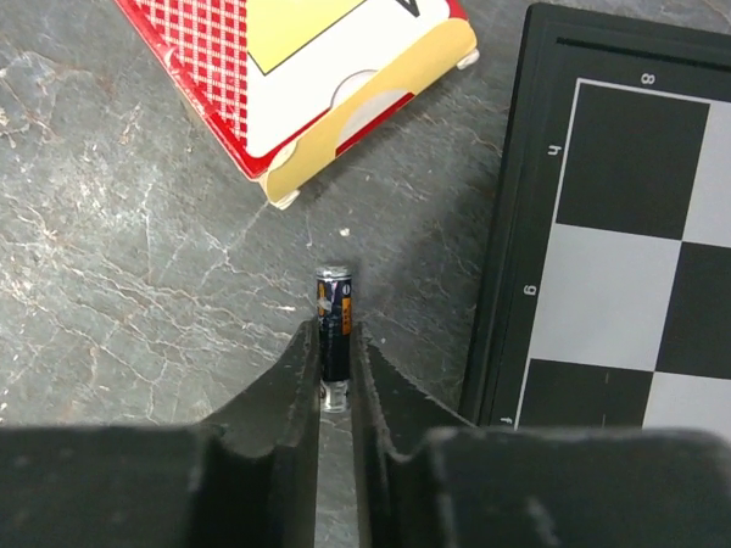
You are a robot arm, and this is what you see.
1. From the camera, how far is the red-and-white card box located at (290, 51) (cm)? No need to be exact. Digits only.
12
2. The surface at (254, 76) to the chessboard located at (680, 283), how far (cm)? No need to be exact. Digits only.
12
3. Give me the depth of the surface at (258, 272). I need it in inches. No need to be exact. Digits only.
6
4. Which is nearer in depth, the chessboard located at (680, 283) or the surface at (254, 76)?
surface at (254, 76)
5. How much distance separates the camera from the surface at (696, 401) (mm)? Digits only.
149
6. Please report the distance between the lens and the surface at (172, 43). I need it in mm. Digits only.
118
